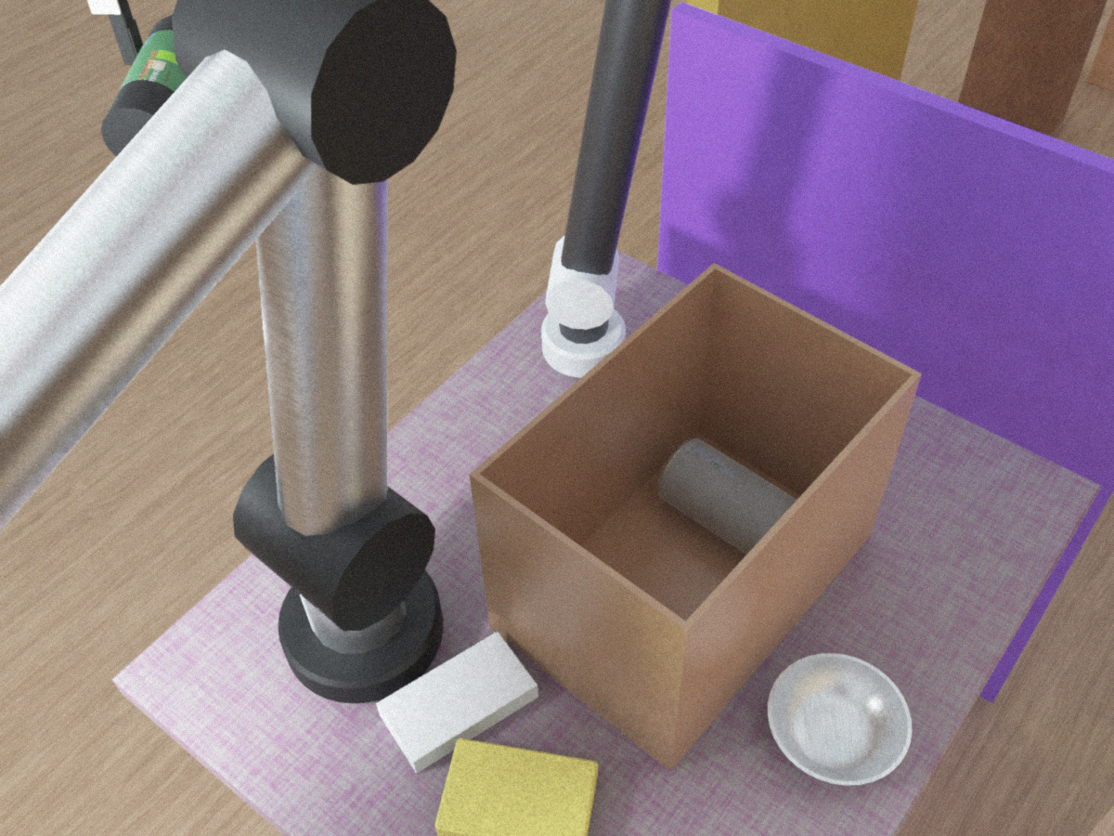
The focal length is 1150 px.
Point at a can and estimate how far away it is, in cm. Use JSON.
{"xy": [721, 494], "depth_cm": 101.9}
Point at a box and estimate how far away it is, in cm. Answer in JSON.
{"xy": [457, 700], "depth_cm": 94.0}
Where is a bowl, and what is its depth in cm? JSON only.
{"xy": [839, 719], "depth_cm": 94.2}
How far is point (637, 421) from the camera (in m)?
1.016
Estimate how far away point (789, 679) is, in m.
0.944
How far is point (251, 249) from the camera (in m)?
2.354
